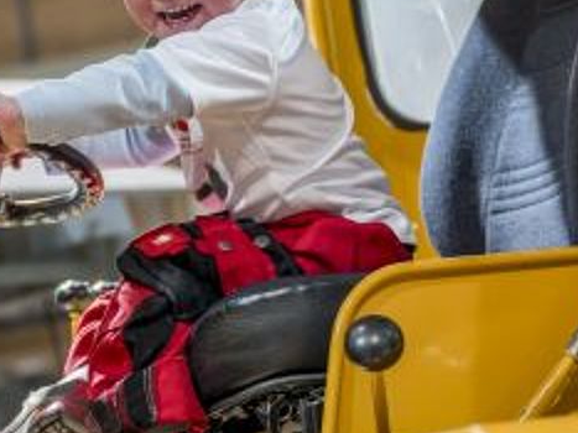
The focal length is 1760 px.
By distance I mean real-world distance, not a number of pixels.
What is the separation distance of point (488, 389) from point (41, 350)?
27.7 ft

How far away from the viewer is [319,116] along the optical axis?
240 cm

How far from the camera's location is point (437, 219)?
2569 mm

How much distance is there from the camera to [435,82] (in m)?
3.14

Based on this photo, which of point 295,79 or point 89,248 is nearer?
point 295,79

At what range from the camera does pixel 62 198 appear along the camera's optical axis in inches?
99.6

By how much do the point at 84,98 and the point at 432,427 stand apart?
1.82 feet

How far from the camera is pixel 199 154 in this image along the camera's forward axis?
96.5 inches

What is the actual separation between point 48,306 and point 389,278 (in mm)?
8288

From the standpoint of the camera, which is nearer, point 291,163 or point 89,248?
point 291,163

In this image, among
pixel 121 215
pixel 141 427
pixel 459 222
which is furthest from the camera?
pixel 121 215

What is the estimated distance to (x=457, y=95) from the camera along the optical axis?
8.37ft

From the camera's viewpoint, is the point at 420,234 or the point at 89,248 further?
the point at 89,248

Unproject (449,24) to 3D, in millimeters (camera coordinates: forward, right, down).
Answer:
(3147, 285, -342)

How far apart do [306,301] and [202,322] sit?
140mm

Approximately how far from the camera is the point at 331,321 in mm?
2026

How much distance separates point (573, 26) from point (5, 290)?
8.44m

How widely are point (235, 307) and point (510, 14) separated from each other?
2.30ft

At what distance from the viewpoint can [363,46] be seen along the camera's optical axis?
3168 mm

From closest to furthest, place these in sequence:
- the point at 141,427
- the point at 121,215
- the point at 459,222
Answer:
1. the point at 141,427
2. the point at 459,222
3. the point at 121,215

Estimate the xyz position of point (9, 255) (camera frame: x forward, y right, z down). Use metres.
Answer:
(10.12, -1.62, 0.23)

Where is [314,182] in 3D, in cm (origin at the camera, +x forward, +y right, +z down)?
(237, 3, -5)

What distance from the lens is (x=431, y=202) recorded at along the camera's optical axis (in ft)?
8.48
